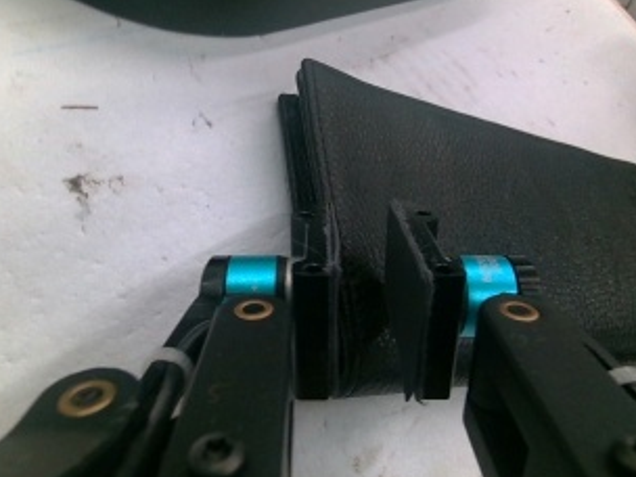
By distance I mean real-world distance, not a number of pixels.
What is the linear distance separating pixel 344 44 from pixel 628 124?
21.7 cm

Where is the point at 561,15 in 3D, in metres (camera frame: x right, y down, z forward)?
(0.175, -0.160, 0.322)

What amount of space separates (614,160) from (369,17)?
5.18 inches

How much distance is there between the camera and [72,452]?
47mm

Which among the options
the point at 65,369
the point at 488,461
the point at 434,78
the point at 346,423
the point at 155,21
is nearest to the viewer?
the point at 488,461

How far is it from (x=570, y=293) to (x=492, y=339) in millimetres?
93

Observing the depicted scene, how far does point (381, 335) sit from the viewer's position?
0.094 metres

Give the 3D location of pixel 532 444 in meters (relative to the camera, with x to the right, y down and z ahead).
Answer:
(0.025, 0.024, 0.053)

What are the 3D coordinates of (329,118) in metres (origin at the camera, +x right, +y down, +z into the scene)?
(0.003, -0.034, 0.130)

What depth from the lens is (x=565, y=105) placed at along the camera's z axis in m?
0.255

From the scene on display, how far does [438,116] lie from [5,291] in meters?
0.141

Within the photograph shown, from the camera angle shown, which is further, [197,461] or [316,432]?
[316,432]

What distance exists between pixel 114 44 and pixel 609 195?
0.196 meters

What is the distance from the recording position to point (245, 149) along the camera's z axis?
0.439ft

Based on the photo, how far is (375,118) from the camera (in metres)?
0.143

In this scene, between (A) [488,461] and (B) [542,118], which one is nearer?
(A) [488,461]

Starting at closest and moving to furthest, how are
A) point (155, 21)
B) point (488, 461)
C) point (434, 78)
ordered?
point (488, 461) < point (155, 21) < point (434, 78)

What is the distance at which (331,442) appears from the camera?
0.349 ft

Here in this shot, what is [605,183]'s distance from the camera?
194 mm

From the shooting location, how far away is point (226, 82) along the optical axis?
142mm

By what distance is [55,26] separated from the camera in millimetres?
122

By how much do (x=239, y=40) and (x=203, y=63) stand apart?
0.065 feet
